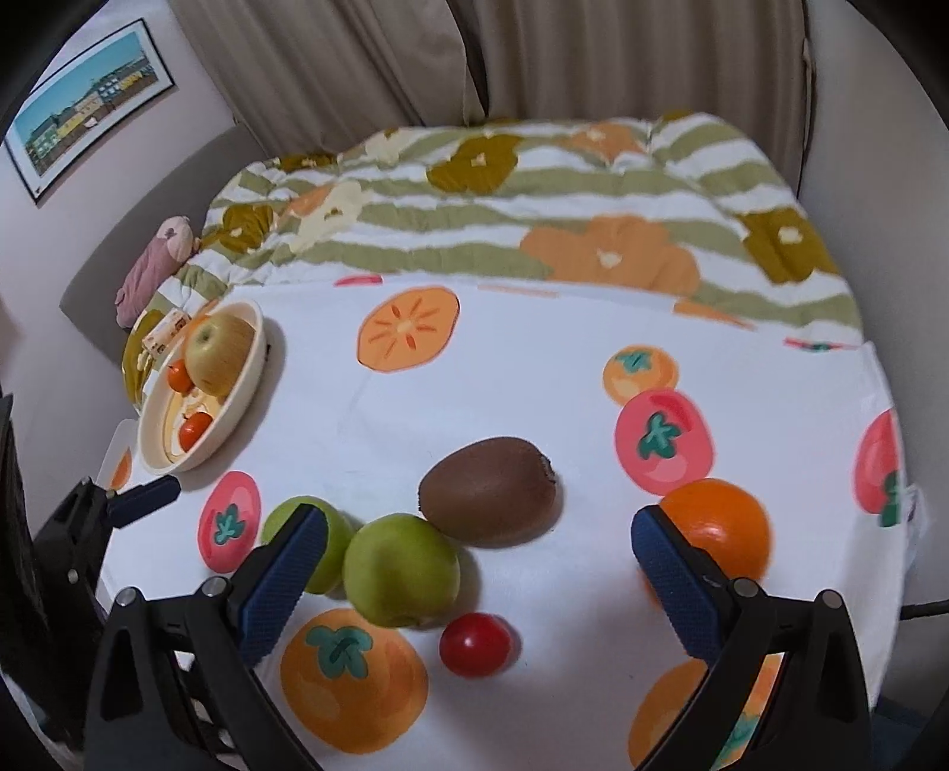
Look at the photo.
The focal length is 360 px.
For this photo, is the yellow apple at column 219, row 344 or the kiwi closer to the camera?
Answer: the kiwi
What's the kiwi's width? Measure in mm.
Answer: 65 mm
What is the depth value of the green fruit at column 400, row 566? Measure in mm.
Answer: 136 mm
